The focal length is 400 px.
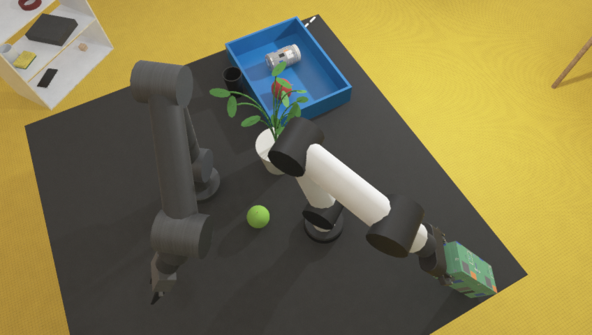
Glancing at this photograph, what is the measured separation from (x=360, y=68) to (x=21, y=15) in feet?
5.912

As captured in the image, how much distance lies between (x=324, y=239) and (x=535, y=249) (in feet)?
4.336

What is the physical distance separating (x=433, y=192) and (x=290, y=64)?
681 mm

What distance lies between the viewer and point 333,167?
0.820 m

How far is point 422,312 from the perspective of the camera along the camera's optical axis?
1056 millimetres

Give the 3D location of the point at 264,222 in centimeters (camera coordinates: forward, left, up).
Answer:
(114.5, 9.0, -16.1)

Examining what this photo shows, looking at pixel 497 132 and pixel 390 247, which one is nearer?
pixel 390 247

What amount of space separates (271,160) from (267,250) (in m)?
0.381

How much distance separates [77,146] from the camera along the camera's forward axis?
133.8cm

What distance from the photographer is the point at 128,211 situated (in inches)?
47.92

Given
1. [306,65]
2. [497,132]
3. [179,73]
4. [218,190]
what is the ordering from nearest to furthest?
[179,73] < [218,190] < [306,65] < [497,132]

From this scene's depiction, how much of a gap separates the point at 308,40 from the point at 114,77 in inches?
61.05

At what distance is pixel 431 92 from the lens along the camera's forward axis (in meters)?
2.363

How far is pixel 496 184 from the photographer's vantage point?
6.759ft

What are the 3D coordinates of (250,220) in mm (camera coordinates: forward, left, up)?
(1140, 130, -154)

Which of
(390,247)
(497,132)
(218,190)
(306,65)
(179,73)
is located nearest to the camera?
(390,247)

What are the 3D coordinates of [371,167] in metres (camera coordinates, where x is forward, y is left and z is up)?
(1.272, -0.244, 0.001)

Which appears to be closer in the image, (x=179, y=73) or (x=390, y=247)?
(x=390, y=247)

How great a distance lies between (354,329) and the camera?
3.412 ft

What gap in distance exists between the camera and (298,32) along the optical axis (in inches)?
60.89

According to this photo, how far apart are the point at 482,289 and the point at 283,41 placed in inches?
43.38

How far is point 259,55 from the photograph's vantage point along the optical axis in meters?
1.516
